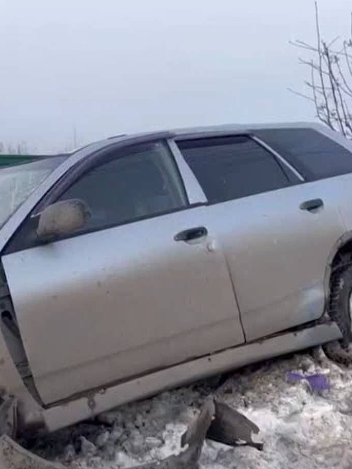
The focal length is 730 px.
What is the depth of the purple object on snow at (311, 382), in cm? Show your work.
Endpoints: (287, 380), (330, 383)
Actual size ~ 25.6 cm
Apparent size = sqrt((330 - 287)**2 + (383 - 380)**2) = 43 px
Depth = focal length * actual size / apparent size = 730 * 25.6 / 43 = 434.6 cm
